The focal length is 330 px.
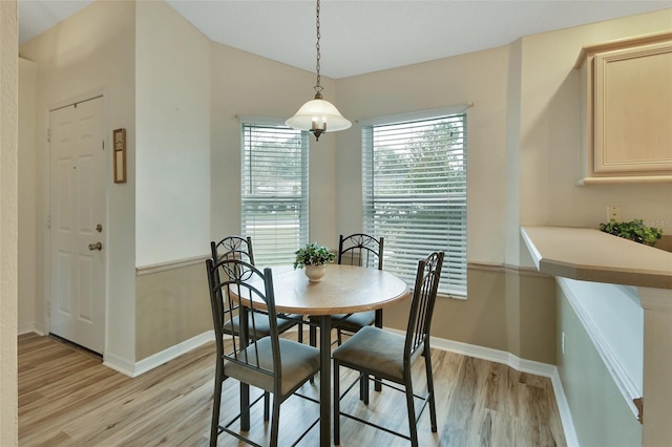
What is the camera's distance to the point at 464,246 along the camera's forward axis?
287 centimetres

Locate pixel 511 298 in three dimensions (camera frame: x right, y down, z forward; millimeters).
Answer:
(1436, 613, 2666)

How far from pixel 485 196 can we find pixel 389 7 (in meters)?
1.64

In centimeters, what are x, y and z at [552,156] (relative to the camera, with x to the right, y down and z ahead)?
(163, -50, 246)

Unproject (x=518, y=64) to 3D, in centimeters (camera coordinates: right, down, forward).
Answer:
(143, -125, 257)

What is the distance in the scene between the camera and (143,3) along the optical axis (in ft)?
7.80

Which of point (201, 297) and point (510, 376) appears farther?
point (201, 297)

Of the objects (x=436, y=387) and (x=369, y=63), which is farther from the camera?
(x=369, y=63)

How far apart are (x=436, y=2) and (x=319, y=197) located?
190 cm

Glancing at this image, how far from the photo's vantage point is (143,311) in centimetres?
248

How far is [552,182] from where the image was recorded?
246 centimetres

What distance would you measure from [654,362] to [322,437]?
1.37m

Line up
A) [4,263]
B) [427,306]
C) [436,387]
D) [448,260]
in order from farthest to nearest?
[448,260]
[436,387]
[427,306]
[4,263]

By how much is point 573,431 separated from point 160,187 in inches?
122

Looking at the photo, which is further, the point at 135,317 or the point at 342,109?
the point at 342,109

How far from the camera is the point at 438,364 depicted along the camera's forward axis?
2.68 m

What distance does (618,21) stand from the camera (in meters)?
2.26

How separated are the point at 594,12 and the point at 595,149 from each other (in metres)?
0.99

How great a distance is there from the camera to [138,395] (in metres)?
2.19

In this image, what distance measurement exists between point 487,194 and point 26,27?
171 inches

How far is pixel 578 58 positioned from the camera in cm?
225

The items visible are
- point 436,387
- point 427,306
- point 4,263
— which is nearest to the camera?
point 4,263

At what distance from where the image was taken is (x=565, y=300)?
6.79 ft
